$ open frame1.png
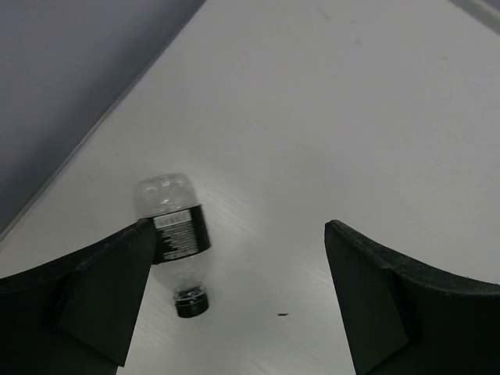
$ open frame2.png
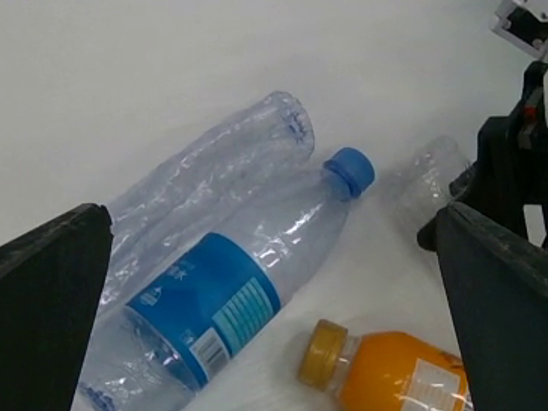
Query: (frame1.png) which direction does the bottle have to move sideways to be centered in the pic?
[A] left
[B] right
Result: [B]
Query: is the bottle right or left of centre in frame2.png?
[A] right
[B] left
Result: [A]
